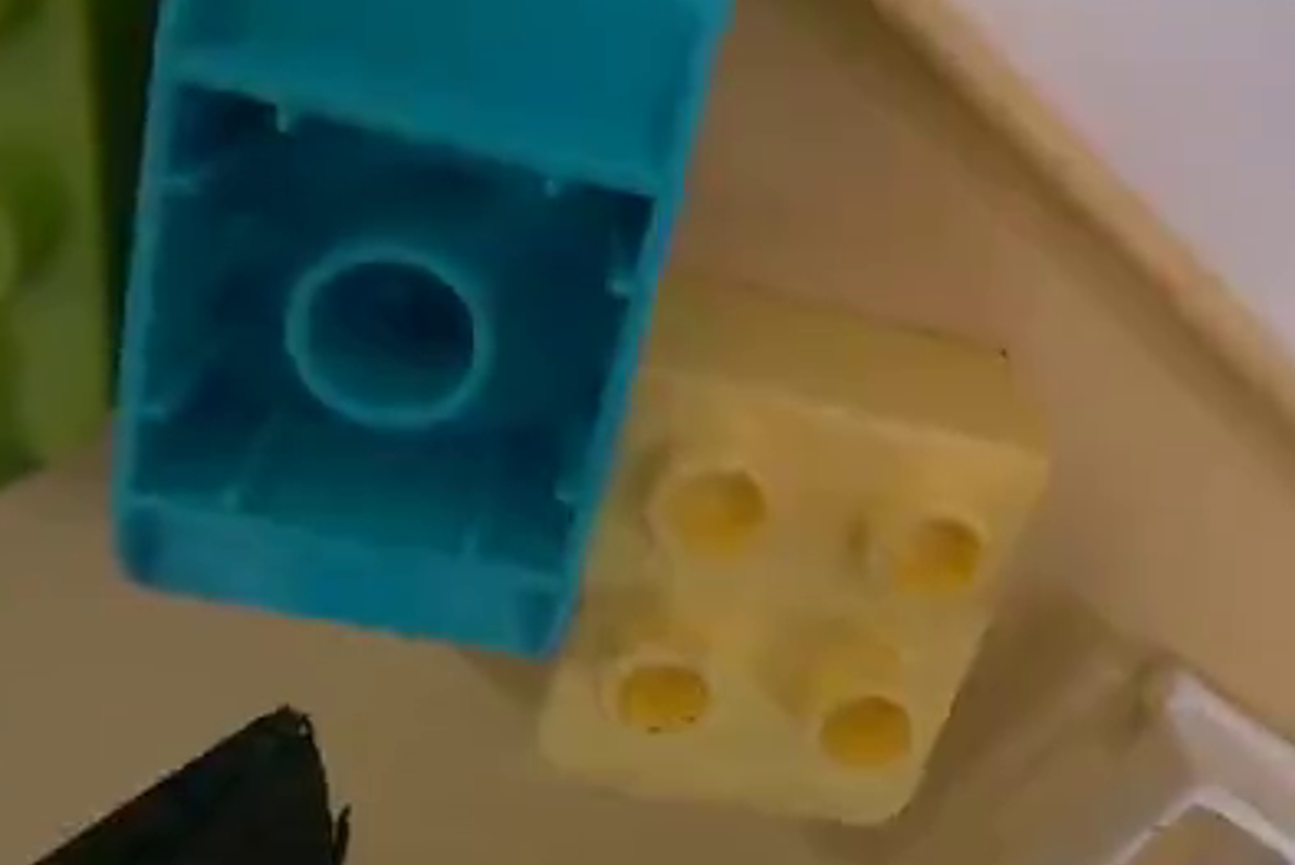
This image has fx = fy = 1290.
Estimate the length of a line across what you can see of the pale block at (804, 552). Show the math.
Physical size: about 4.2 cm
Opposite edges: (731, 803), (873, 320)
Apparent size = sqrt((873 - 731)^2 + (803 - 320)^2) = 503 px
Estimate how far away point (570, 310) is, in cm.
8.5
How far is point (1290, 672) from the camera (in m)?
0.13
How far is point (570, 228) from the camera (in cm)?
8.3
